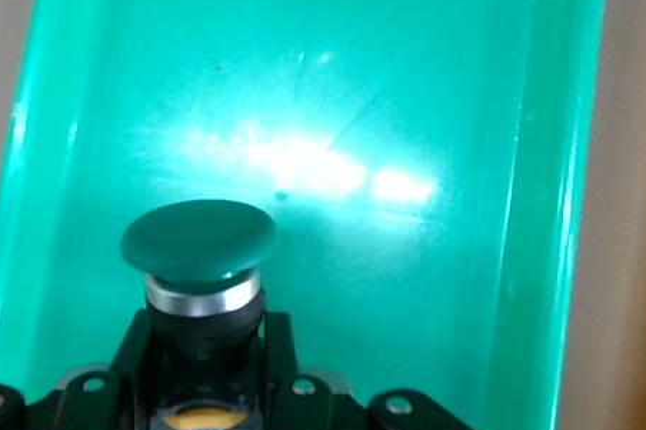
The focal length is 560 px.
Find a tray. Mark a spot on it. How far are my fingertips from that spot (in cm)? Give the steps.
Where the fingertips would meet: at (215, 346), depth ~ 16.4 cm
Tray: at (332, 32), depth ~ 26.8 cm
Forward = object depth - fingertip depth = 26.8 - 16.4 = 10.4 cm
Right of the fingertips ~ 4.9 cm
Down from the fingertips ~ -11.4 cm
Distance = sqrt(forward**2 + right**2 + down**2) = sqrt(10.4**2 + 4.9**2 + (-11.4)**2) = 16.2 cm
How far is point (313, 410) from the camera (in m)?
0.11
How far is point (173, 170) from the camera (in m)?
0.27
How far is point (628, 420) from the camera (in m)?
0.24
